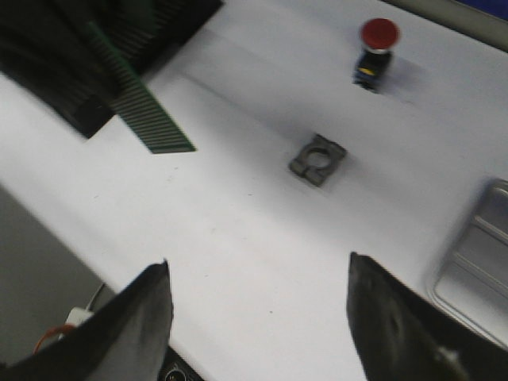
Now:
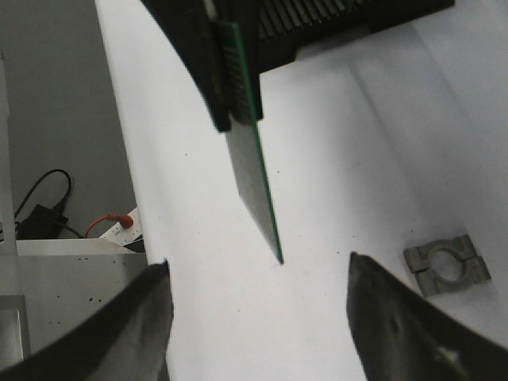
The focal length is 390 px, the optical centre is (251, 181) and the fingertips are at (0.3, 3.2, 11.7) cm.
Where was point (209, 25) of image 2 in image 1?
[70, 28]
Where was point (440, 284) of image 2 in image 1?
[321, 171]
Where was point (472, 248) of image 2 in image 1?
[325, 139]
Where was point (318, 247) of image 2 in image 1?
[234, 199]
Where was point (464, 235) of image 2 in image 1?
[316, 135]
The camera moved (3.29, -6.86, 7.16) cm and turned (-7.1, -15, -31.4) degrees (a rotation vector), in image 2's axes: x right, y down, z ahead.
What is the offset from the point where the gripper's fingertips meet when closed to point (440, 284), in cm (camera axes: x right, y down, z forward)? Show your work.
Match in image 1: (321, 171)
Lens distortion: small
Without the rotation = (321, 171) rotated by (7.1, 15, 31.4) degrees = (438, 192)
Shift in y = 192 - 284 = -92 px
Pixels from centre = 192 - 181 = 11 px
Depth = (focal length * move down - pixels from centre * move ahead) / shift = (390 * (-6.86) - 11 * 7.16) / (-92) = (-2675.4 - 78.76) / (-92) = -2754.16 / (-92) = 29.9 cm
Right of the camera ~ 14.4 cm
Down from the camera ~ 7.8 cm
Offset = (right, down, depth) - fingertips = (14.4, 7.8, 29.9) - (0.3, 3.2, 11.7) = (14.1, 4.6, 18.2) cm
Would the fingertips close on that exact spot? no
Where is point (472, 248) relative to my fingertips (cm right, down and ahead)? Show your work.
Match in image 1: (325, 139)
Lens distortion: small
Without the rotation = (325, 139) rotated by (7.1, 15, 31.4) degrees = (463, 165)
Shift in y = 165 - 248 = -83 px
Pixels from centre = 165 - 181 = -16 px
Depth = (focal length * move down - pixels from centre * move ahead) / shift = (390 * (-6.86) - (-16) * 7.16) / (-83) = (-2675.4 - (-114.56)) / (-83) = -2560.84 / (-83) = 30.9 cm
Right of the camera ~ 17.4 cm
Down from the camera ~ 5.3 cm
Offset = (right, down, depth) - fingertips = (17.4, 5.3, 30.9) - (0.3, 3.2, 11.7) = (17.1, 2.1, 19.2) cm
Would the fingertips close on that exact spot? no
